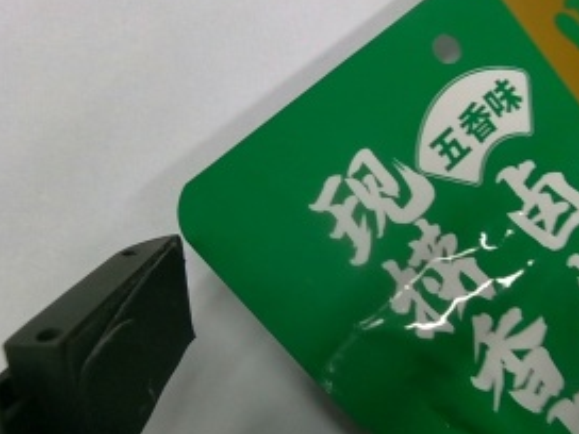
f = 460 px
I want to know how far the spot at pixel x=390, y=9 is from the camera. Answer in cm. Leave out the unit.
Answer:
14.0
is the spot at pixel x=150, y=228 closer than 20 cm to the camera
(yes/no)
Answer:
Yes
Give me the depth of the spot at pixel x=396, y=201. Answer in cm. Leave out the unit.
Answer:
11.1
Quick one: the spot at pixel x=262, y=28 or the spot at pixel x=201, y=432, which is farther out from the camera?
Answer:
spot at pixel x=262, y=28
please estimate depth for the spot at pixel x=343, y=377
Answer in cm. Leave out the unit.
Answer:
10.4
